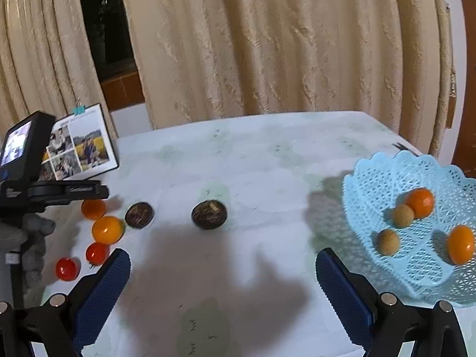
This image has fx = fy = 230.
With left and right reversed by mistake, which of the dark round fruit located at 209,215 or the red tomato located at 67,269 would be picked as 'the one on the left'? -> The dark round fruit
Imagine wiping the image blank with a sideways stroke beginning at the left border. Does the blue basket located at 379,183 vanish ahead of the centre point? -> No
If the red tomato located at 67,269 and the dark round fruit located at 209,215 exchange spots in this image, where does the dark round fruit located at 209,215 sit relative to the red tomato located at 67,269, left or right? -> Left
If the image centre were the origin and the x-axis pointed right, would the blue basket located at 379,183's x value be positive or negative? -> Positive
